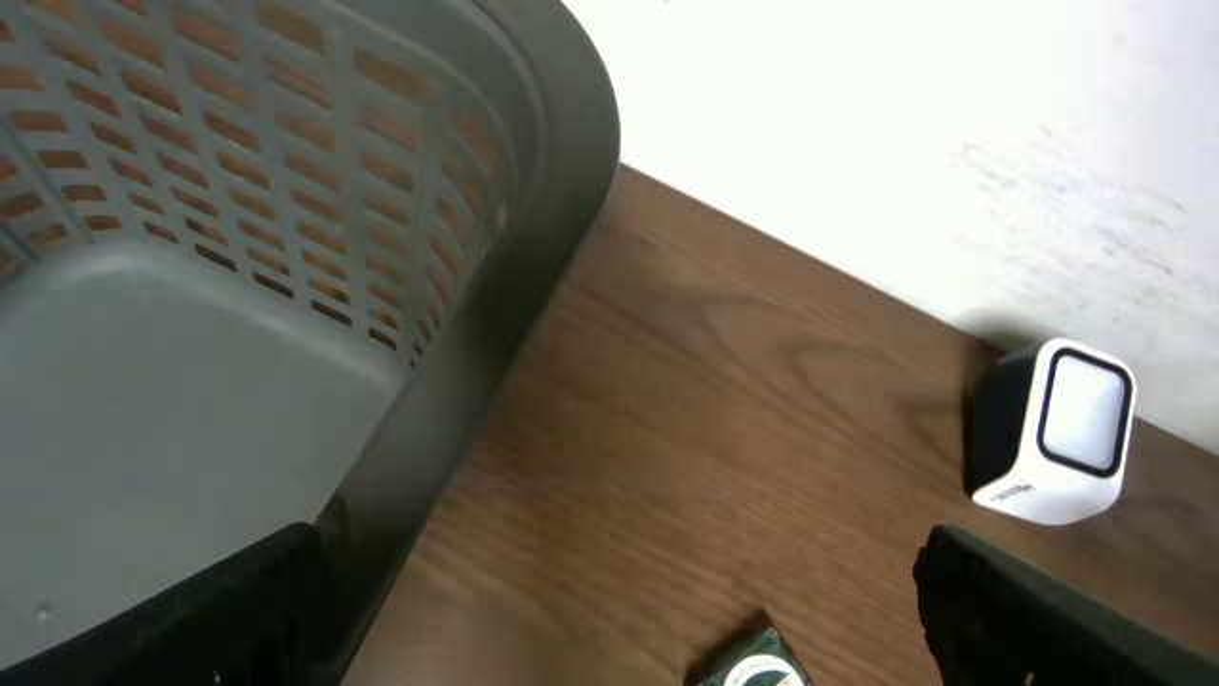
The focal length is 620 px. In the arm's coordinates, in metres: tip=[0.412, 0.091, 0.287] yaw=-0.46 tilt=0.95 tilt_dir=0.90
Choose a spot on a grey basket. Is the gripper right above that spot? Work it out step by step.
Grey basket: at (307, 172)
Spot straight below the gripper: (460, 626)
Gap right in the picture ≈ -0.094 m
Gap up in the picture ≈ 0.162 m
Picture right, in the arm's axes = (cos(yaw), sin(yaw)) = (cos(-0.46), sin(-0.46)) = (0.896, -0.444)
Picture up, in the arm's axes = (-sin(yaw), cos(yaw)) = (0.444, 0.896)
Move = gap right × picture right + gap up × picture up = -0.094 × (0.896, -0.444) + 0.162 × (0.444, 0.896) = (-0.012, 0.187) m
Target = tip + move = (0.412, 0.091) + (-0.012, 0.187) = (0.400, 0.278) m
Length of the move = √((-0.012)² + 0.187²) = 0.187 m
Lined up (within 0.02 m)? 0.187 ≥ 0.02, so no
